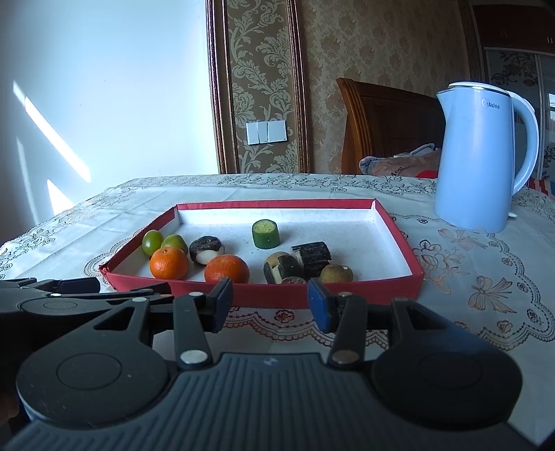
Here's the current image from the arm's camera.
Q1. If the image were cropped to keep only x < width / 2, would the pale blue kettle be cut out?
A1. Yes.

Q2. In a horizontally flipped copy of this photo, which side would the green cucumber stub be on compared with the pale blue kettle, left or right?
A2. Right.

Q3. In a Cartesian frame with y pointing up over the image, would subtracting the y of the pale blue kettle from the y of the green cucumber stub give a positive or negative number?
A3. Negative.

